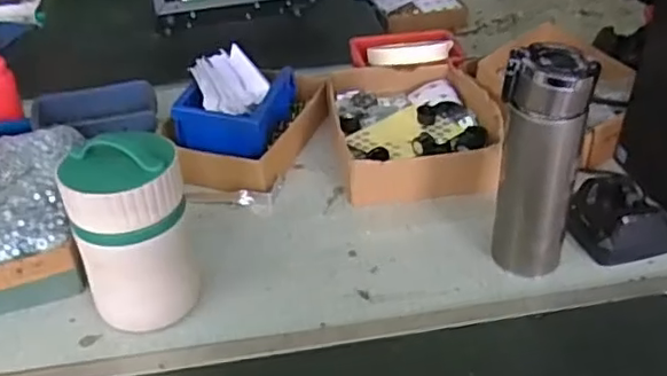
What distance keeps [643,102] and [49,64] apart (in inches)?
36.94

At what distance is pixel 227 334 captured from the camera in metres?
0.605

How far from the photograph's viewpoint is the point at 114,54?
119.4cm

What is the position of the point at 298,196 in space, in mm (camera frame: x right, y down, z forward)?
(-39, 10, 784)

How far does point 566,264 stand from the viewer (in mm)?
677

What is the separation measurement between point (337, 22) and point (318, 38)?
5.1cm

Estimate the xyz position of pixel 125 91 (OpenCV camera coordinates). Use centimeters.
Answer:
(-27.3, -12.7, 91.3)

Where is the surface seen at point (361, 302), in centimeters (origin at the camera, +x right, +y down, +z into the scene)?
(2.6, 10.4, 63.4)

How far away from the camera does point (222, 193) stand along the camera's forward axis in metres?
0.785

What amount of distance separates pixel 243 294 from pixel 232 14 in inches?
26.89

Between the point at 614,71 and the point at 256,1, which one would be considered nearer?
the point at 614,71

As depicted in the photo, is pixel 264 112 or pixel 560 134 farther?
pixel 264 112

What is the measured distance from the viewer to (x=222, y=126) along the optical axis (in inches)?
30.14

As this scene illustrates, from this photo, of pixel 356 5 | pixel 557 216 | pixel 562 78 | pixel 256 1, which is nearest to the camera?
pixel 562 78

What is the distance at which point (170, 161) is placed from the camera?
0.554 m

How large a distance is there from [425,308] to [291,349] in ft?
0.420

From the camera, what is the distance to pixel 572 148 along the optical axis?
0.589 meters

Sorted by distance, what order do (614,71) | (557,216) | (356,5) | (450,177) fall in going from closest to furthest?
(557,216) < (450,177) < (614,71) < (356,5)

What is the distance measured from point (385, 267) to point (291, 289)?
0.094 metres

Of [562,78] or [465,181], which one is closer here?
[562,78]

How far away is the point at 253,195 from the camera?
0.772m

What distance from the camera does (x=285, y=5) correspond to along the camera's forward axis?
1183mm

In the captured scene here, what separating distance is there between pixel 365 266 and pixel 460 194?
0.152 meters
